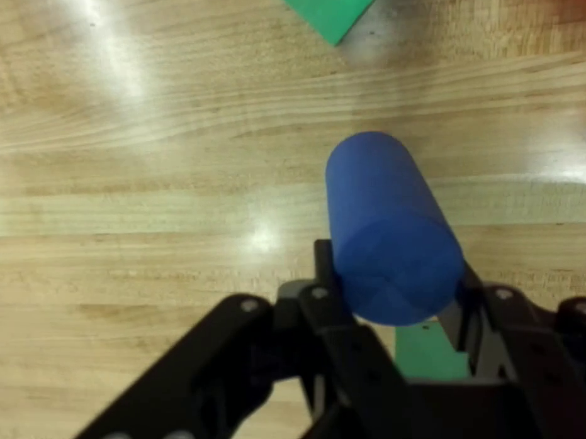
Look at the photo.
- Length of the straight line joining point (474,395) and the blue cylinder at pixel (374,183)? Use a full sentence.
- The distance separating point (474,395) and the blue cylinder at pixel (374,183) is roughly 7.9 cm.
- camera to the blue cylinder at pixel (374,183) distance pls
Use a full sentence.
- Relative to the camera, the blue cylinder at pixel (374,183) sits at a depth of 15.3 cm.
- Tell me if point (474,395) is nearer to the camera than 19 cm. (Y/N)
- Y
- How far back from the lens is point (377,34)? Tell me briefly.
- Point (377,34) lies at roughly 19.8 cm from the camera.
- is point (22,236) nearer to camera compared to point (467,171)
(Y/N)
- N
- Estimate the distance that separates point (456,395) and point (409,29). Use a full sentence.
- Measured in 3D, the distance from point (456,395) to point (409,29) is 15.6 cm.
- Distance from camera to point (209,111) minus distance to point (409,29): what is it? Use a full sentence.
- Along the optical axis, point (209,111) lies beyond point (409,29) by 3.5 cm.
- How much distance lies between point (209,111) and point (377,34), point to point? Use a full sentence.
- Taking depth into account, point (209,111) and point (377,34) are 8.8 cm apart.
